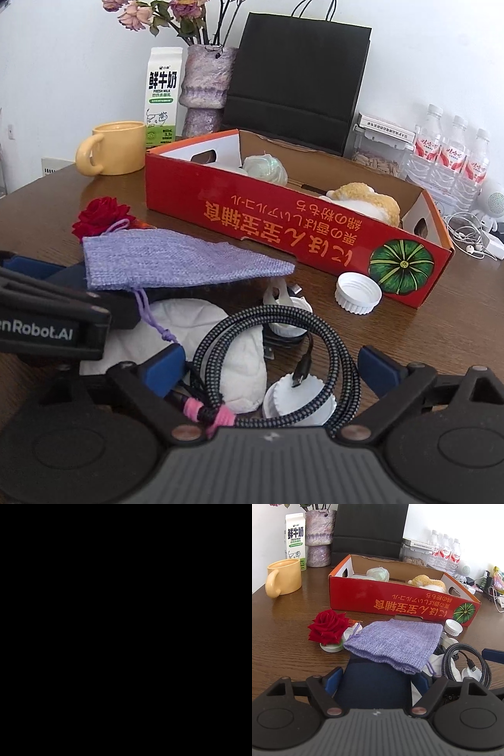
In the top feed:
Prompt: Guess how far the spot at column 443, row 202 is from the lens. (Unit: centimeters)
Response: roughly 45.3 cm

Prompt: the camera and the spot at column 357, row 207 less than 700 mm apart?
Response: yes

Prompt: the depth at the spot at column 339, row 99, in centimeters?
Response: roughly 46.2 cm

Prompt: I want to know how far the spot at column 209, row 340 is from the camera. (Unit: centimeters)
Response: roughly 14.3 cm

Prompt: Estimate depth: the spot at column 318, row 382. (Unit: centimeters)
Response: roughly 14.3 cm

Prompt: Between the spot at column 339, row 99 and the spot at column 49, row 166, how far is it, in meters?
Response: roughly 1.197 m

